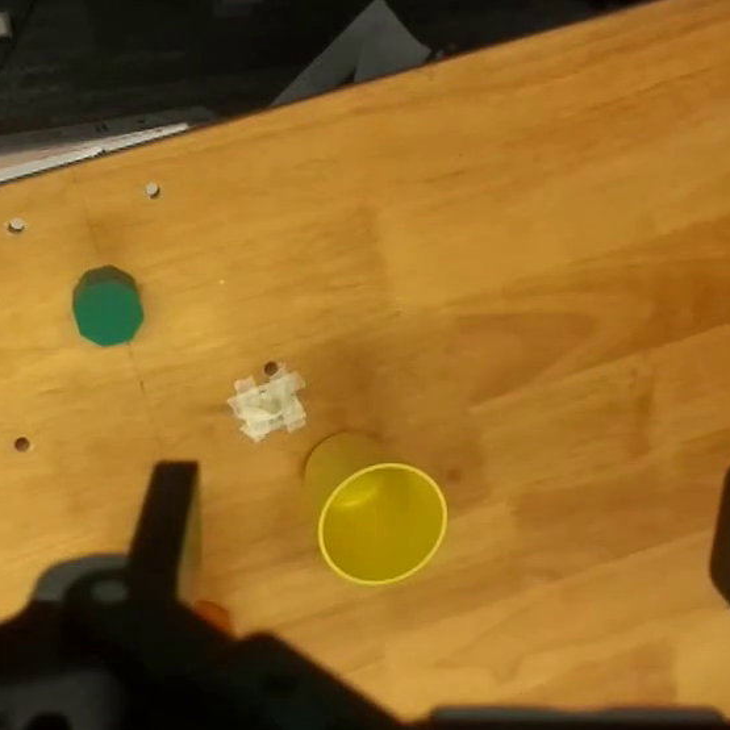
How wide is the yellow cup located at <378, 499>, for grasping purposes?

About 9.1 centimetres.

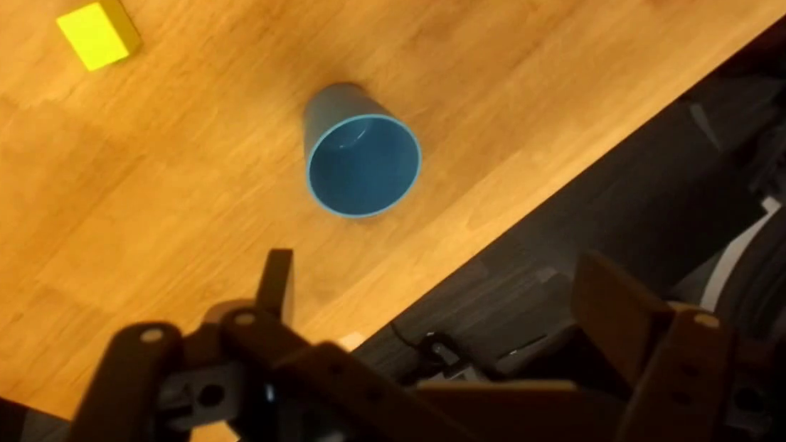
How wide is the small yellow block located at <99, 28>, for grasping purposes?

About 3.9 centimetres.

